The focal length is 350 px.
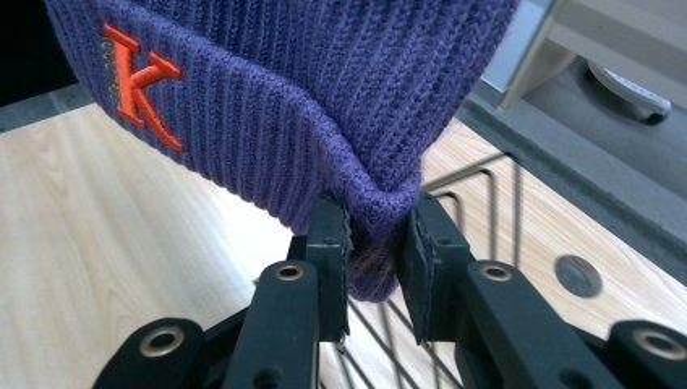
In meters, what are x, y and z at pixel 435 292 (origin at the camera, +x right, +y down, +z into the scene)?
(0.018, 0.019, 0.069)

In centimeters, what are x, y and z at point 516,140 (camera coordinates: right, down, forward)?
(67.6, -21.0, 136.9)

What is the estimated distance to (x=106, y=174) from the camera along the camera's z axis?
0.409 metres

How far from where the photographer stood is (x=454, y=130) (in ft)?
1.616

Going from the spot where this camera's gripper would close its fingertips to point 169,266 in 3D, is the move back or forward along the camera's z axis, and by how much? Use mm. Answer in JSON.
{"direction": "forward", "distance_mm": 234}

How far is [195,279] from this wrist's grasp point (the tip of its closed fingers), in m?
0.285

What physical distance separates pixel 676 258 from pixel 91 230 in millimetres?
1510

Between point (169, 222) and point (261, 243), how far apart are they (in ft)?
0.340

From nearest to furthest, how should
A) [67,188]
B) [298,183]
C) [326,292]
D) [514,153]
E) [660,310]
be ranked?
[326,292] < [298,183] < [660,310] < [67,188] < [514,153]

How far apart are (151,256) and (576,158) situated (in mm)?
1468

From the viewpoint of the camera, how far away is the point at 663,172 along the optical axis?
1.309m

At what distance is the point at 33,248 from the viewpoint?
34.9cm

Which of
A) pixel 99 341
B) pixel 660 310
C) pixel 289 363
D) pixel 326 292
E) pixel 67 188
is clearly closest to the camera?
pixel 289 363

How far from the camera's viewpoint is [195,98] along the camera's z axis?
10.3 cm

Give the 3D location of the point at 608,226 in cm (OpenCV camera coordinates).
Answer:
(87.7, 10.6, 115.4)

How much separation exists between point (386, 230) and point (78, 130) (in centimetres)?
51.3

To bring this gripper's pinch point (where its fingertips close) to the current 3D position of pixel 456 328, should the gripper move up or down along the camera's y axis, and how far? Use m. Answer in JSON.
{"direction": "down", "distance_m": 0.020}

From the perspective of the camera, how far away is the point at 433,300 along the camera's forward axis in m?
0.069

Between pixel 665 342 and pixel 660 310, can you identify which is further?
pixel 660 310

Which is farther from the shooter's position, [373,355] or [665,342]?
[373,355]

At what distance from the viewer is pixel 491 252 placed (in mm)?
381

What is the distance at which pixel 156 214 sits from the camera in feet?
1.250

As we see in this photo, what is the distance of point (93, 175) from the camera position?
0.405 m

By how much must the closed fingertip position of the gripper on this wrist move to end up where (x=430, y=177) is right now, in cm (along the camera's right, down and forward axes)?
(10.0, -2.7, 32.7)

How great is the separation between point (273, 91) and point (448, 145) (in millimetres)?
419

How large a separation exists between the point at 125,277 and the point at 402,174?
352 millimetres

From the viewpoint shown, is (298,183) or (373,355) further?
(373,355)
